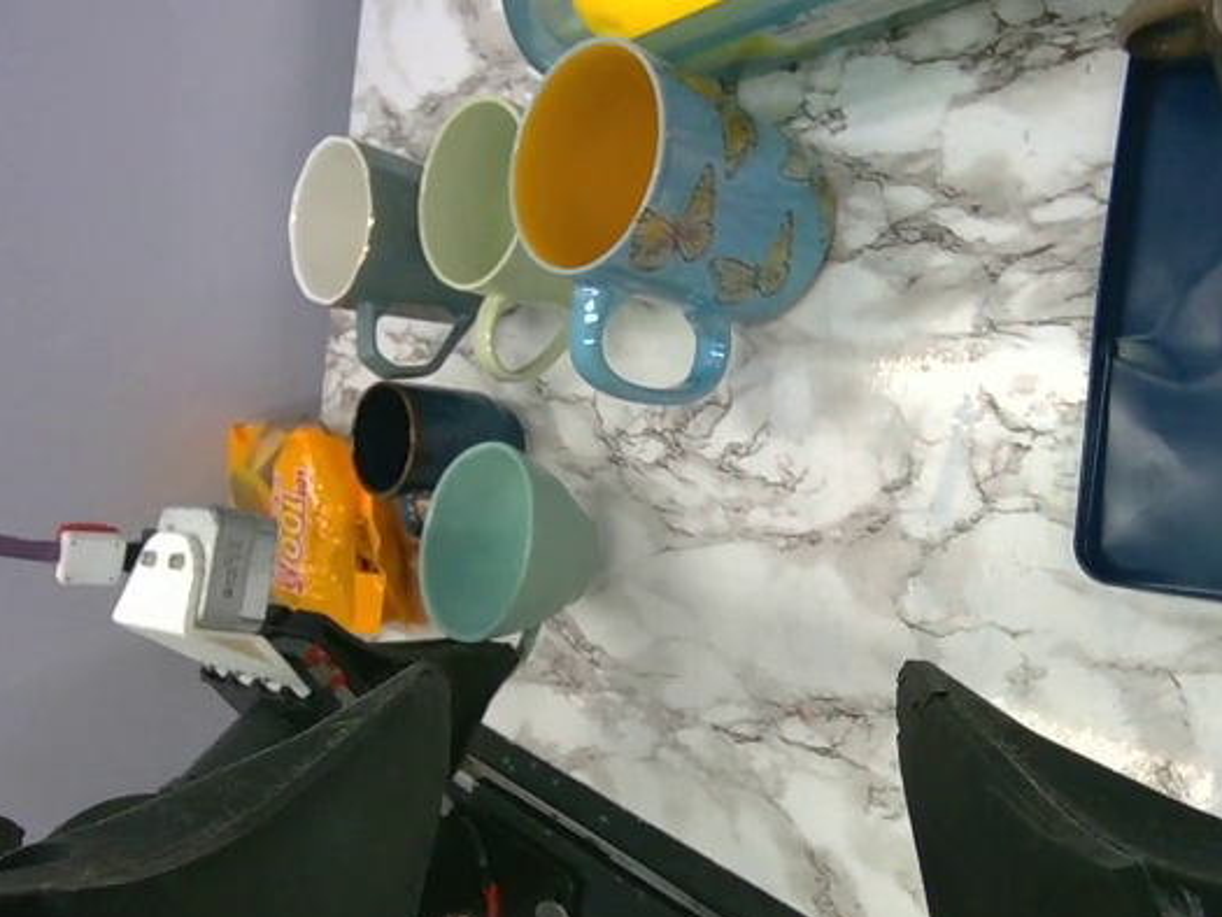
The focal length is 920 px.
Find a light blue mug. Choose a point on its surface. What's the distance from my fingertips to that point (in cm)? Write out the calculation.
Where the fingertips would meet: at (671, 684), depth ≈ 14.9 cm
Light blue mug: at (652, 192), depth ≈ 31.6 cm
Ahead = object depth - fingertip depth = 31.6 - 14.9 = 16.7 cm
Right of the fingertips ≈ -1.3 cm
Down from the fingertips ≈ -14.8 cm
Distance = √(ahead² + right² + down²) = √(16.7² + (-1.3)² + (-14.8)²) = 22.4 cm
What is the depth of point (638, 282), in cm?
35.2
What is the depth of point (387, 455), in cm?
52.3
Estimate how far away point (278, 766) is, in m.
0.099
